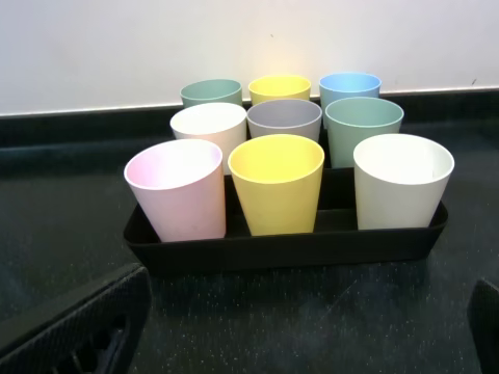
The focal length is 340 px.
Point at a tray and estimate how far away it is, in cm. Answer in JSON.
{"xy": [337, 244], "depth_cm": 27.2}
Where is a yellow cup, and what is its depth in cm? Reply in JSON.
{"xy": [274, 162], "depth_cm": 30.4}
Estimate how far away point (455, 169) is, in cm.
40.7
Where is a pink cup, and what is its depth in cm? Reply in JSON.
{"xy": [173, 172], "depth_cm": 30.0}
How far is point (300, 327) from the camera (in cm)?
24.4
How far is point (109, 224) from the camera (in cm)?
35.3
